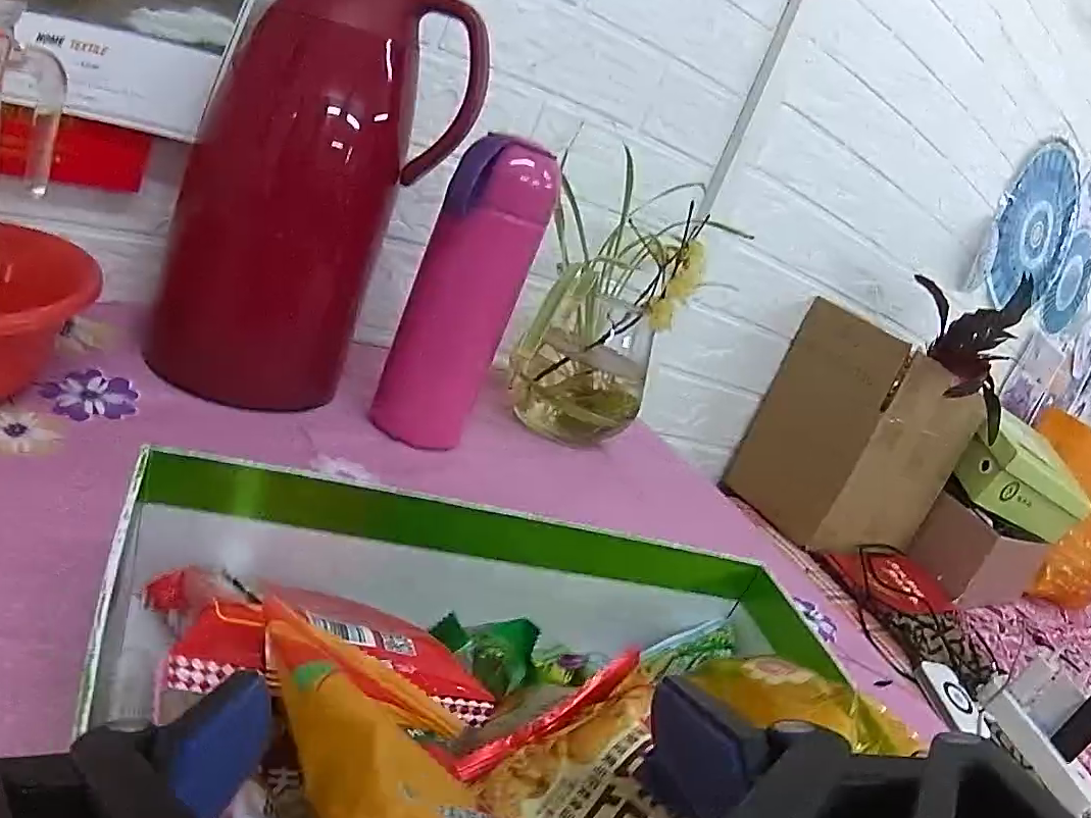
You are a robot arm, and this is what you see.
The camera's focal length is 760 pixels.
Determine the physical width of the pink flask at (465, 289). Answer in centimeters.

6.2 cm

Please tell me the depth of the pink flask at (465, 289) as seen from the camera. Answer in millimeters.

431 mm

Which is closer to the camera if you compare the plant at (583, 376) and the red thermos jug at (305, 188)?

the red thermos jug

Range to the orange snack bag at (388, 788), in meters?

0.130 m

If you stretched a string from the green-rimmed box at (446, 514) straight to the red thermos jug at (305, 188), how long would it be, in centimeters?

22.9 cm

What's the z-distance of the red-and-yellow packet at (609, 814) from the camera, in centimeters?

17.4 cm

